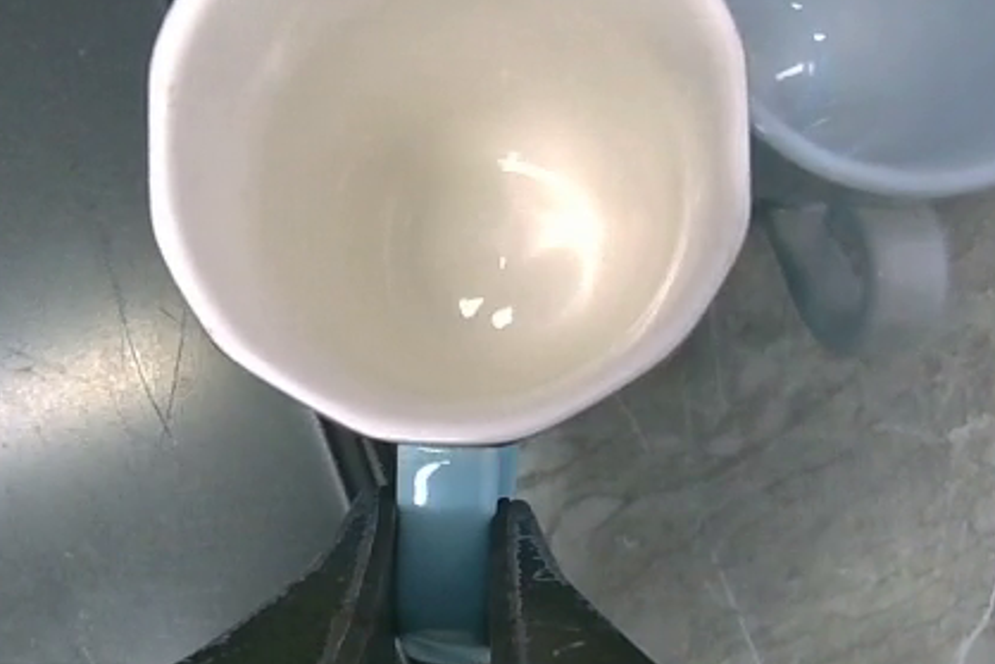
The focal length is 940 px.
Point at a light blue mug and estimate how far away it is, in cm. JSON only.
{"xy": [453, 167], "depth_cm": 15.0}
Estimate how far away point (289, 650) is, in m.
0.085
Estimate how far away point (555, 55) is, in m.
0.138
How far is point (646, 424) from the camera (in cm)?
24.4
